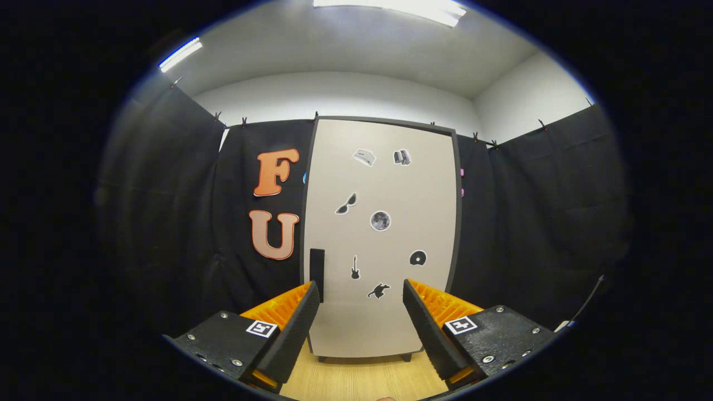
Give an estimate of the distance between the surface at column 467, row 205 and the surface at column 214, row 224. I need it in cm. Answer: 154.1 centimeters
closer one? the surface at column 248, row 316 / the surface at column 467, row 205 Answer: The surface at column 248, row 316
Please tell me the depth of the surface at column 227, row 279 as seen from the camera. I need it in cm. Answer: 79.2 centimeters
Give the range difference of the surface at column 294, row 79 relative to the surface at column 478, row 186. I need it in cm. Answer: 23.4 centimeters
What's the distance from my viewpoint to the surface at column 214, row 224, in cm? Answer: 83.0 centimeters
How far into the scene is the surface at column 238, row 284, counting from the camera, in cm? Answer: 81.6 centimeters
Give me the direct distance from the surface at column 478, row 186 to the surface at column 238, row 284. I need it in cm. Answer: 165.5 centimeters
